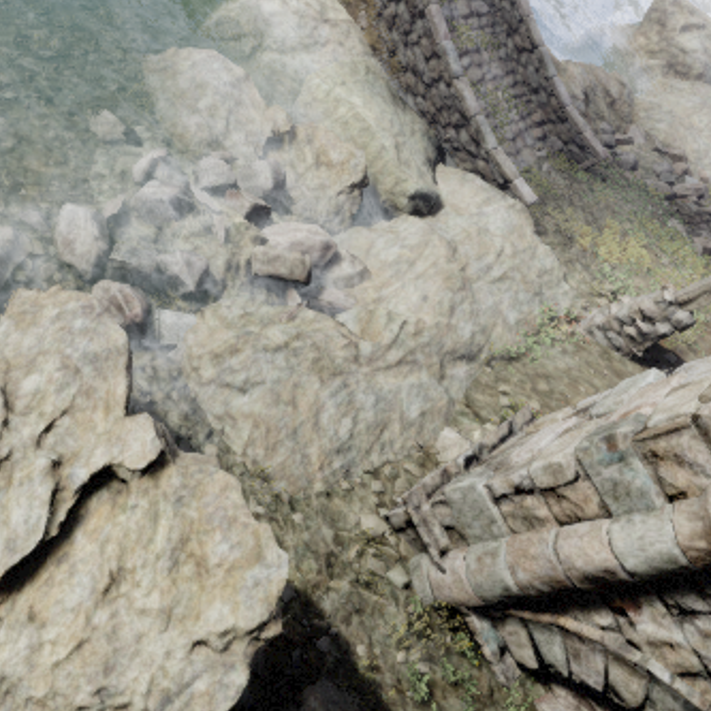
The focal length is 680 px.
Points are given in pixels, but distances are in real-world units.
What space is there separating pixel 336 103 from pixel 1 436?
8.30 m

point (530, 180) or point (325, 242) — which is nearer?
point (325, 242)

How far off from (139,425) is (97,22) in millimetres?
8467

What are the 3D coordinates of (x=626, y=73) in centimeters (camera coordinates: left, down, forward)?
(-971, -1033, 2492)

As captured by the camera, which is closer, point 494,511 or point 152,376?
point 494,511

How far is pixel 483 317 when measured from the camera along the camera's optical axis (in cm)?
1055

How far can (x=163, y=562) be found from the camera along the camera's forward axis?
4.47 meters

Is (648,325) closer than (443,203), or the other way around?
(648,325)

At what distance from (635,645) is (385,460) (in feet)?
9.84

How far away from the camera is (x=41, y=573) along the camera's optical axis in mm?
4375

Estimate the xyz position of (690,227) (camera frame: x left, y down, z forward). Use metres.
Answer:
(-7.28, -2.97, 15.96)

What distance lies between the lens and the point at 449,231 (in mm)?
11233

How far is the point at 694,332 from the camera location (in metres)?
12.9

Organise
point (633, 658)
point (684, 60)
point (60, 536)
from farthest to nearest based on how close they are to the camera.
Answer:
point (684, 60) > point (633, 658) > point (60, 536)

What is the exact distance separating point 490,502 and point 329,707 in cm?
216

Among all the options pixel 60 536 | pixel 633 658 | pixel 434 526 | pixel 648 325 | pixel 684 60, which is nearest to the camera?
pixel 60 536

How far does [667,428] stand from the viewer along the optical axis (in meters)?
5.40

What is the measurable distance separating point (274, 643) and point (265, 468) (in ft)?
5.32

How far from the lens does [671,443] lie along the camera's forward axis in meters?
5.41

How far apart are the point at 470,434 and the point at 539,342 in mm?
2666

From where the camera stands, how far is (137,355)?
746 centimetres

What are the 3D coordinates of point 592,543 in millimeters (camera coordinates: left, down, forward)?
(-1783, 1386, 5945)

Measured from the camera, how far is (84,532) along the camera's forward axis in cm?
455
